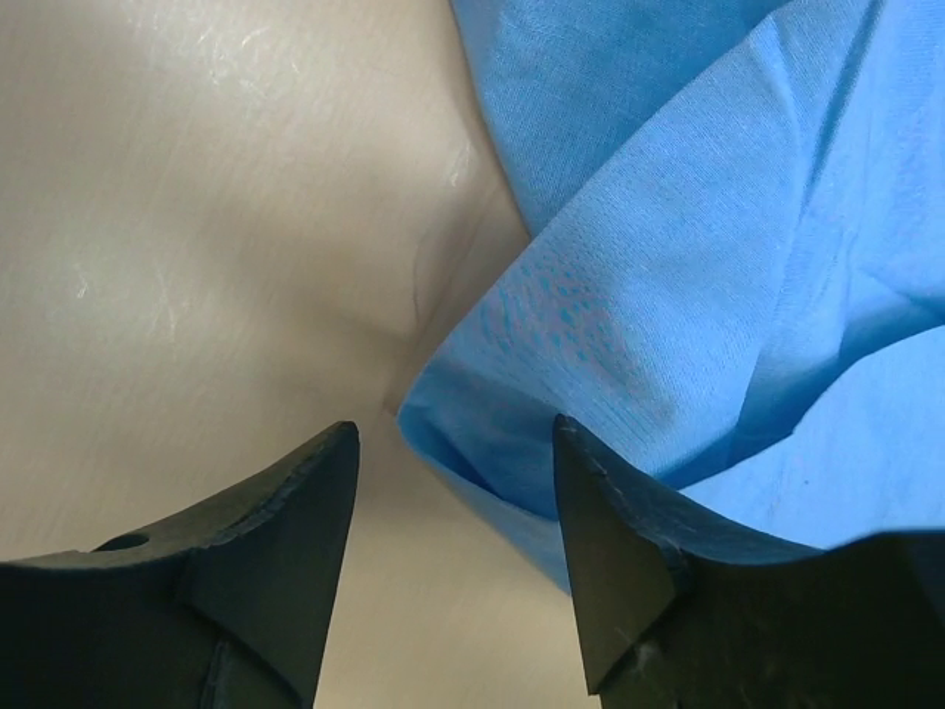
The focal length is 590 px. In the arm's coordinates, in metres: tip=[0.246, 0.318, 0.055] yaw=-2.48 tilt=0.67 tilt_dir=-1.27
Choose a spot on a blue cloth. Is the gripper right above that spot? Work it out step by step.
Blue cloth: pixel (724, 296)
Going straight down, the gripper lands at: (443, 415)
Error right in the picture ≈ 0.065 m
Error up in the picture ≈ 0.034 m
Picture right, in the arm's axes = (cos(yaw), sin(yaw)) = (cos(-2.48), sin(-2.48)) = (-0.789, -0.614)
Picture up, in the arm's axes = (-sin(yaw), cos(yaw)) = (0.614, -0.789)
Move = error right × picture right + error up × picture up = 0.065 × (-0.789, -0.614) + 0.034 × (0.614, -0.789) = (-0.030, -0.067) m
Target = tip + move = (0.246, 0.318) + (-0.030, -0.067) = (0.216, 0.251) m
Distance to move = √((-0.030)² + (-0.067)²) = 0.073 m
Lined up (within 0.02 m)? 0.073 ≥ 0.02, so no
